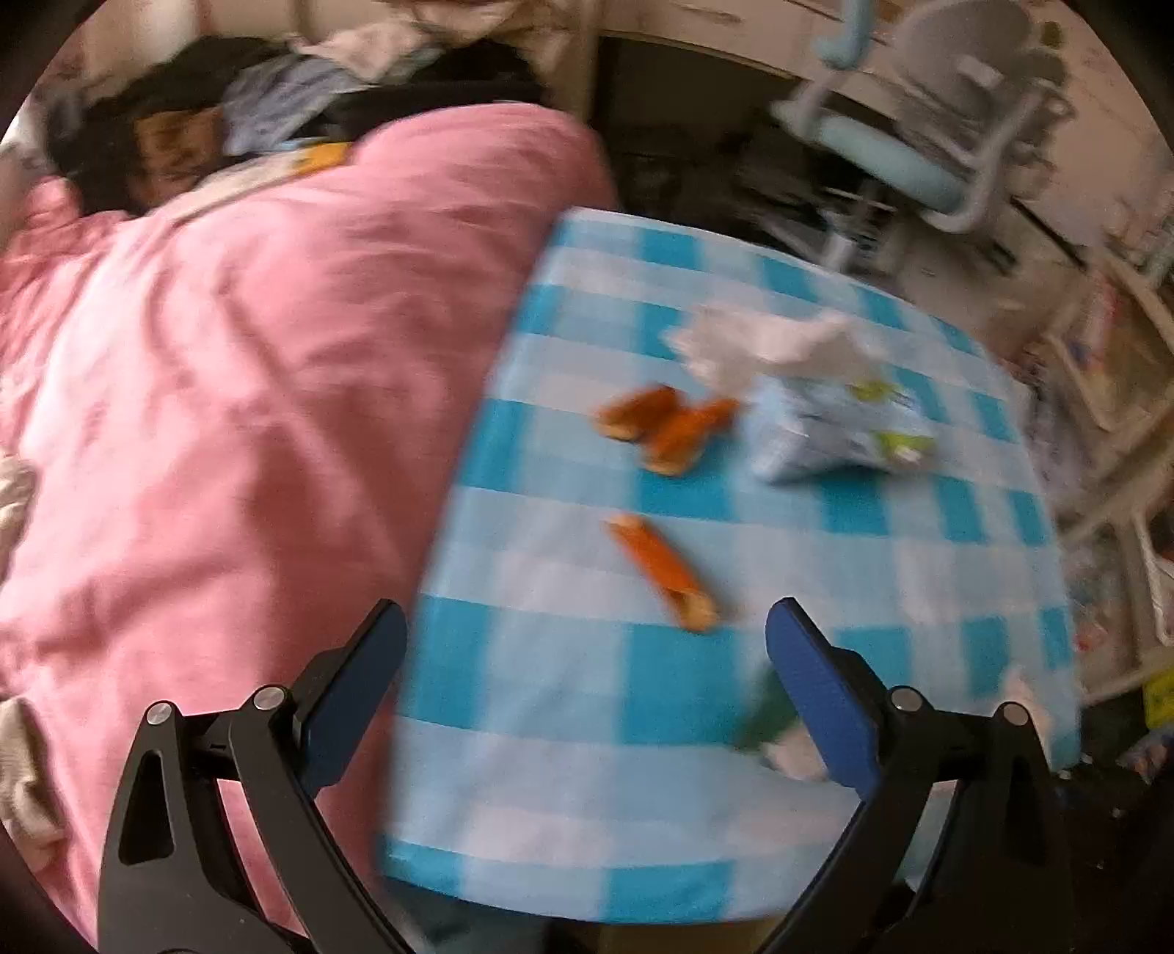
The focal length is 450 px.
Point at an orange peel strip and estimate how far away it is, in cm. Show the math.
Pixel: (665, 569)
Opposite edges: (623, 514), (711, 629)
Size in the image = sqrt((711 - 623)^2 + (629 - 514)^2) = 145 px
Real size: about 6.7 cm
Distance from the camera = focal length * real size / size in the image = 450 * 6.7 / 145 = 20.8 cm
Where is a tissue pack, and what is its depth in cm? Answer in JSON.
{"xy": [837, 430], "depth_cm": 21.6}
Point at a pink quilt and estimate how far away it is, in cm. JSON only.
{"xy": [257, 404], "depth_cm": 17.4}
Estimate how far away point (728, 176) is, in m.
1.072
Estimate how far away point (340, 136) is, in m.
0.413
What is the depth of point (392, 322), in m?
0.228
